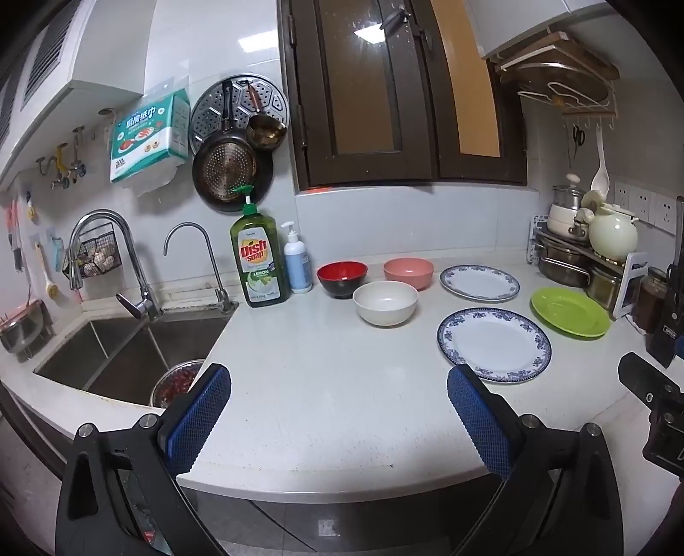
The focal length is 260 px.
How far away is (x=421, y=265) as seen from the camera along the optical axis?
2.183ft

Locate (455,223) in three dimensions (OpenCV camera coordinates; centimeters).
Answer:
(33.2, -19.1, 67.6)

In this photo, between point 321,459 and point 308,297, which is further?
point 308,297

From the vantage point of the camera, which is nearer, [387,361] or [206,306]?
[387,361]

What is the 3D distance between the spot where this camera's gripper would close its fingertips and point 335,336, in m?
0.364

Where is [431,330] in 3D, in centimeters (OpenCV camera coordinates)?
(17.5, 7.5, 47.1)

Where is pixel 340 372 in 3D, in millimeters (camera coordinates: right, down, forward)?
(2, 129, 399)

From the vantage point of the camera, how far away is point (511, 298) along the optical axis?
21.04 inches

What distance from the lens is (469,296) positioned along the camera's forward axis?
1.798 feet

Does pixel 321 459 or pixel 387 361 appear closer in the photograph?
pixel 321 459

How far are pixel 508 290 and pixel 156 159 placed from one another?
3.018ft

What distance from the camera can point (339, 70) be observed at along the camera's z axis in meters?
0.544

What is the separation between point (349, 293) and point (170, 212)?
22.51 inches

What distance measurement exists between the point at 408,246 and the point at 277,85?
1.864 ft

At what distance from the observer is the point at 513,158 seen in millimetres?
642

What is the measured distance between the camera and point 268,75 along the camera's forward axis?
49.4 centimetres

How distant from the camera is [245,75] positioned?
1.564ft

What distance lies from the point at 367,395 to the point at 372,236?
45.4cm

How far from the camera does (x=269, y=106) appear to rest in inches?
20.79

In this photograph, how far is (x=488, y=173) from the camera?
0.668 meters

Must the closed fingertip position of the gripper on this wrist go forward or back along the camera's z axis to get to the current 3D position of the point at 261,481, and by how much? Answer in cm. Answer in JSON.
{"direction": "forward", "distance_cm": 10.1}

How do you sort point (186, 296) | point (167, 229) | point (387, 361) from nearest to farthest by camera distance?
point (387, 361)
point (167, 229)
point (186, 296)

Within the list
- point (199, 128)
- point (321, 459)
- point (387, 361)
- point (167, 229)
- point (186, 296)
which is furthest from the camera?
point (186, 296)

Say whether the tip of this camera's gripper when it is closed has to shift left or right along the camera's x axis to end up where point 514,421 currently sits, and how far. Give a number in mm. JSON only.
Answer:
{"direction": "right", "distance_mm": 58}

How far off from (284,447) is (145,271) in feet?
2.532

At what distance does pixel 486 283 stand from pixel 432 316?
0.760 ft

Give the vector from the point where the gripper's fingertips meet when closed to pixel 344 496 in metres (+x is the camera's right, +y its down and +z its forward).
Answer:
(0.007, 0.186, 0.089)
